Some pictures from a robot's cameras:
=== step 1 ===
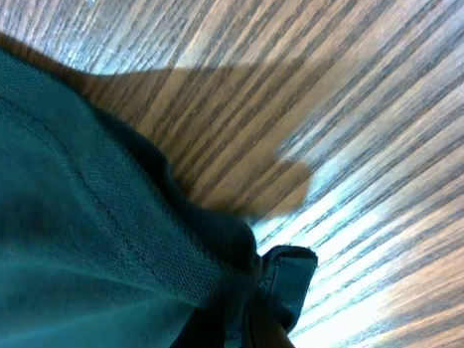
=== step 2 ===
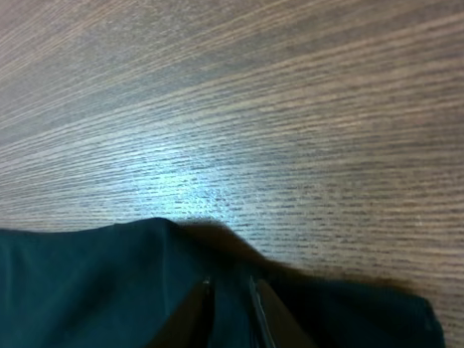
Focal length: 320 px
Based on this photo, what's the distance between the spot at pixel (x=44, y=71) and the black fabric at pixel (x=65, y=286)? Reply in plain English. Somewhere around 139mm.
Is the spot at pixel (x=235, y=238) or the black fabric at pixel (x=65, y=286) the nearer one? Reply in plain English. The spot at pixel (x=235, y=238) is closer to the camera.
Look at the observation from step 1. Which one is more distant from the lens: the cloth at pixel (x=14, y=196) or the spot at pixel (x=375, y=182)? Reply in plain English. The cloth at pixel (x=14, y=196) is further.
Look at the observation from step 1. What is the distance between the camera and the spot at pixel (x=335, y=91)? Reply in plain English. Looks like 84mm.
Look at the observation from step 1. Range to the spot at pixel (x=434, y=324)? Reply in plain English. 125mm or so.
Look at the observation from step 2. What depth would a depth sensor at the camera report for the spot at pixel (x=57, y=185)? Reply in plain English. It's about 190mm away.
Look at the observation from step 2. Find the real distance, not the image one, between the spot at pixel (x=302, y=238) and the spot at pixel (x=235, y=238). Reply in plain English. 27mm
